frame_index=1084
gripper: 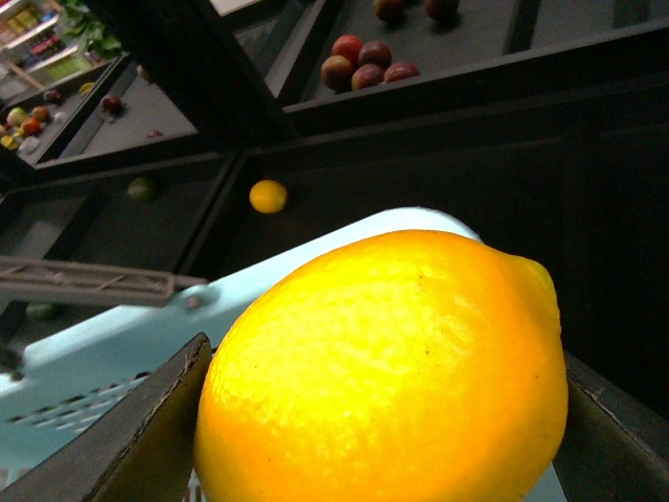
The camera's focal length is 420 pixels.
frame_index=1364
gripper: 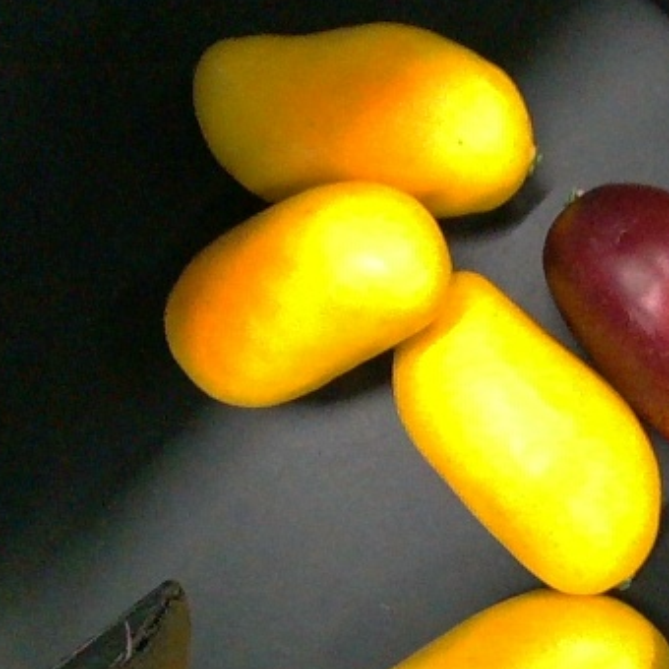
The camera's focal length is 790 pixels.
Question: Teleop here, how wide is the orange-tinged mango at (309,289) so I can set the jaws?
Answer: 2in

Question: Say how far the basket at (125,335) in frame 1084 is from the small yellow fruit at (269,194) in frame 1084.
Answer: 26in

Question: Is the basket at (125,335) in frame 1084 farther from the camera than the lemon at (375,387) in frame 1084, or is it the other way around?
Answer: the basket

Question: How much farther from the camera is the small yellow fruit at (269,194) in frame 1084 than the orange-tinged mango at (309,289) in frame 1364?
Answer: 24in

